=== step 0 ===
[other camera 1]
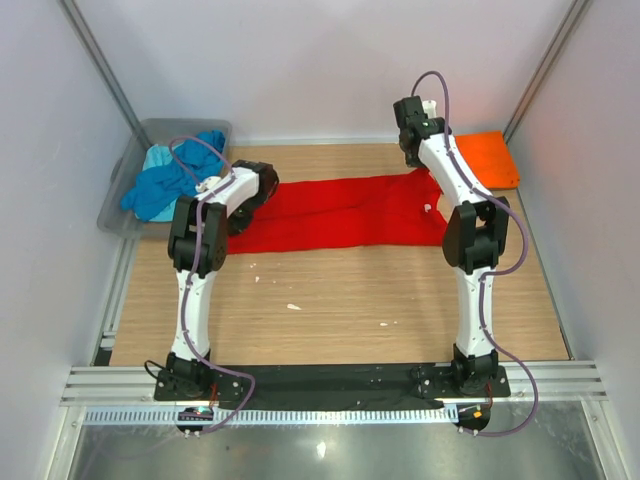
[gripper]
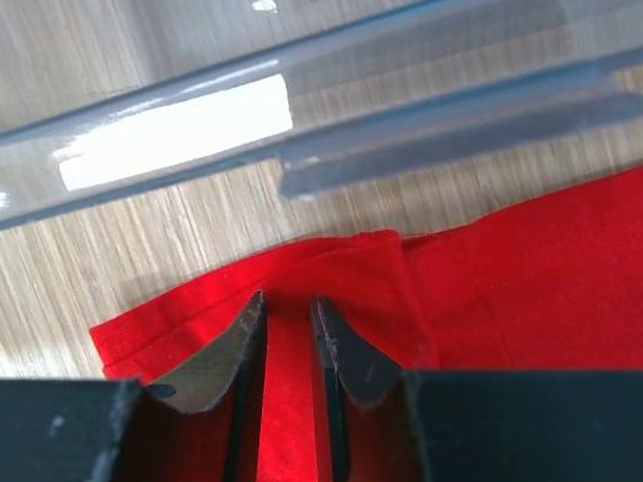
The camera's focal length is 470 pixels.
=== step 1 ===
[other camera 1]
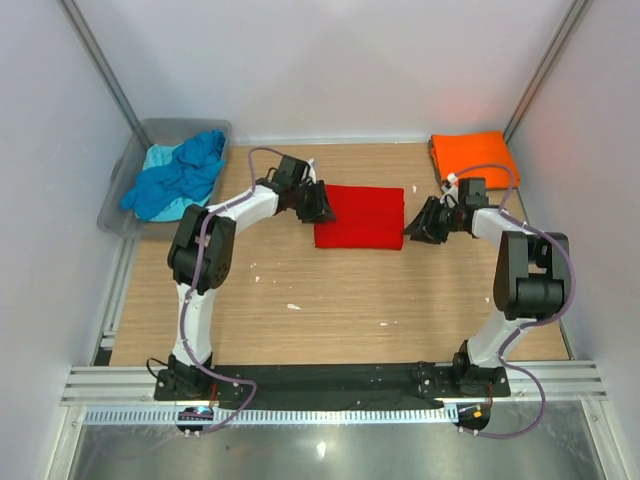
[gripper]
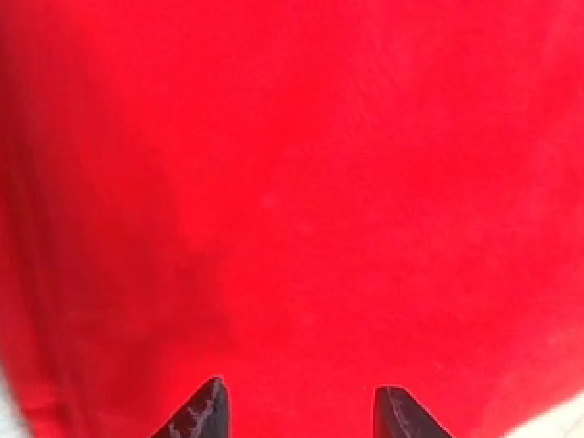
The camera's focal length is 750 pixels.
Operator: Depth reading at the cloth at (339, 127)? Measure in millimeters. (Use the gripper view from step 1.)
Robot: around 171 millimeters
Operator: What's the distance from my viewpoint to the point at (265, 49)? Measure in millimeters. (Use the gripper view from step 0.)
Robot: around 145 millimeters
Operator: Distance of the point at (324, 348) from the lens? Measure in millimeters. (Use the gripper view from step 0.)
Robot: around 103 millimeters
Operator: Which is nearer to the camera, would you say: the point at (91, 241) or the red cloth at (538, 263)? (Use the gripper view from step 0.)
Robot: the red cloth at (538, 263)
